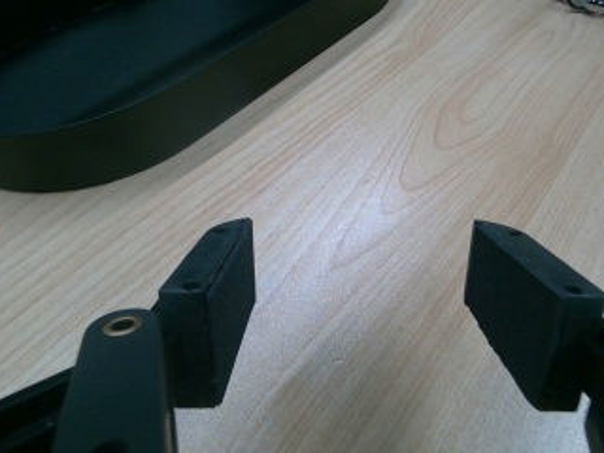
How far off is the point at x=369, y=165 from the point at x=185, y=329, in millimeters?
124
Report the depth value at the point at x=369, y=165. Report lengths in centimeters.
17.3
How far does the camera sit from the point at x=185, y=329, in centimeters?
6.7
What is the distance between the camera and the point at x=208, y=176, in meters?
0.177
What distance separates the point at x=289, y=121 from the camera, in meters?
0.195
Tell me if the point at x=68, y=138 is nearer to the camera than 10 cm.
nope
